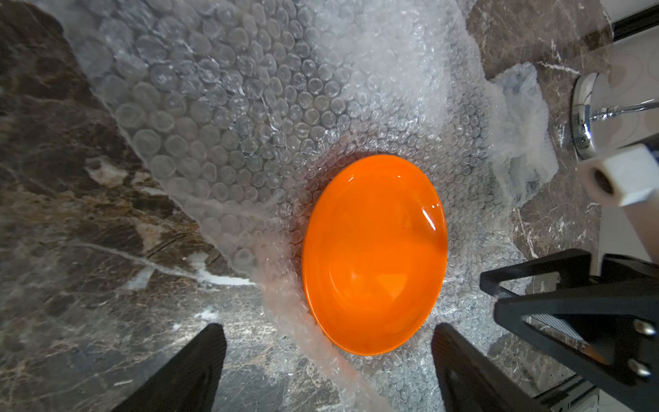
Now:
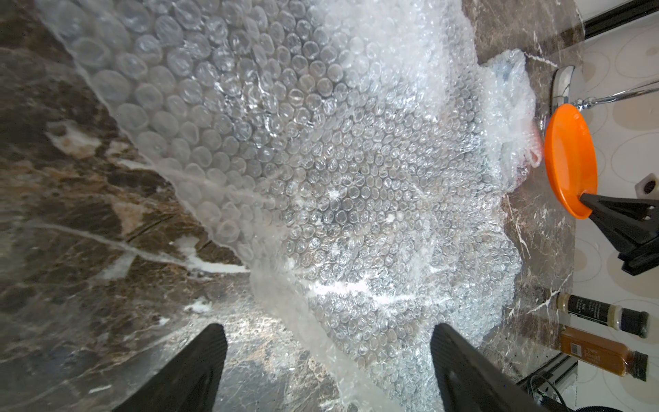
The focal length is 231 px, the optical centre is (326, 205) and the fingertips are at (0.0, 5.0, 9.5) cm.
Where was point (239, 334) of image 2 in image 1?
[242, 340]
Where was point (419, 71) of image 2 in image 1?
[420, 96]
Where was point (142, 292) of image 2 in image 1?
[159, 300]
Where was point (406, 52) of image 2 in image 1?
[407, 79]
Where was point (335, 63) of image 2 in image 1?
[338, 96]
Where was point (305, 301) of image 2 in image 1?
[306, 312]
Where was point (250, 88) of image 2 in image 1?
[262, 127]
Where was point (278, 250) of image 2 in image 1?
[281, 265]
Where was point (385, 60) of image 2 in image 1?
[386, 90]
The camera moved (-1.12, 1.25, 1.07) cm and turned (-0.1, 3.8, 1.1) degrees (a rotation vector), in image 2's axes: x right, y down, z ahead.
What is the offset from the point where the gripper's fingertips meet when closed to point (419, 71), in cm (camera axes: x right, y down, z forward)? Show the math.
Match in image 1: (420, 96)
Lens distortion: small, but non-square pixels can throw off triangulation
Depth by eye ≈ 18.0 cm
Right of the camera ≈ 7.3 cm
Down from the camera ≈ -9.8 cm
From the fingertips = (right, down, depth) − fingertips = (7.3, -9.8, 18.0) − (0.0, 5.0, 9.5) = (7.3, -14.8, 8.5) cm
Between the fingers? no
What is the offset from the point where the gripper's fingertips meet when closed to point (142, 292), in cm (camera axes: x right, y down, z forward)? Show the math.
Match in image 1: (159, 300)
Lens distortion: small, but non-square pixels can throw off triangulation
Depth by eye ≈ 11.4 cm
Right of the camera ≈ -9.1 cm
Down from the camera ≈ 4.0 cm
From the fingertips = (right, down, depth) − fingertips = (-9.1, 4.0, 11.4) − (0.0, 5.0, 9.5) = (-9.1, -1.0, 1.9) cm
Between the fingers? no
